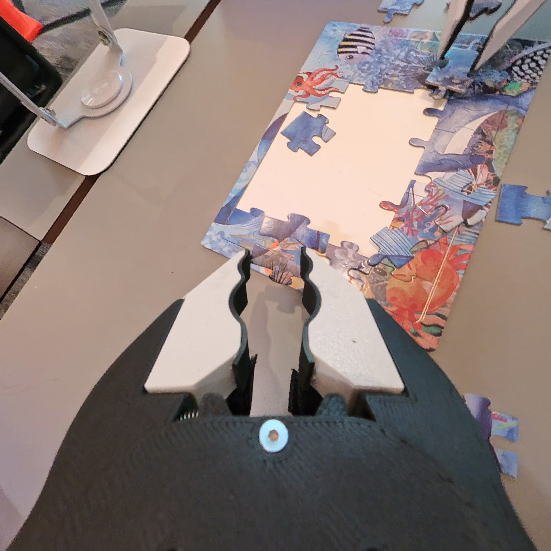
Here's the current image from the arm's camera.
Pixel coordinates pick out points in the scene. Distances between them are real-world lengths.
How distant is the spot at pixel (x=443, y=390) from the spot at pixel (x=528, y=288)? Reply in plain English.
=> Looks like 7 inches.
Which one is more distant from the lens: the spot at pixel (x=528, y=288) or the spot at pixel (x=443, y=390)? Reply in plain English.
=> The spot at pixel (x=528, y=288) lies farther out.
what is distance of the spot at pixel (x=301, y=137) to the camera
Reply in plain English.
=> It's roughly 9 inches from the lens.
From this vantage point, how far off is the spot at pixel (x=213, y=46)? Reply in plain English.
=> The depth is 12 inches.
